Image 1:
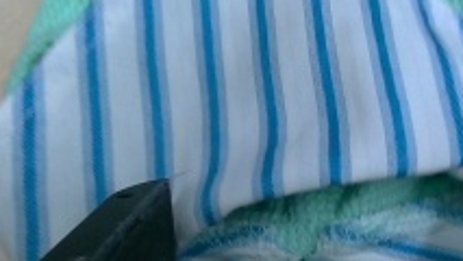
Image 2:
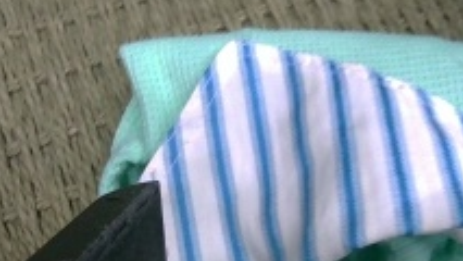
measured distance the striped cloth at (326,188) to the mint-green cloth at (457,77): 0.061 meters
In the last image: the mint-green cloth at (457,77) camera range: 0.145 meters
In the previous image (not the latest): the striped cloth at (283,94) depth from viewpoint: 0.097 meters
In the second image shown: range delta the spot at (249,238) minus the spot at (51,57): -0.073 meters
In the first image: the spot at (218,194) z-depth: 0.095 meters
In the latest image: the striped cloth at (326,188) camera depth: 0.126 meters
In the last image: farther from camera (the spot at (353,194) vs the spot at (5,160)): the spot at (5,160)
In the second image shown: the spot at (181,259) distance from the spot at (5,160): 0.093 meters
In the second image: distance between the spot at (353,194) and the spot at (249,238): 0.033 meters
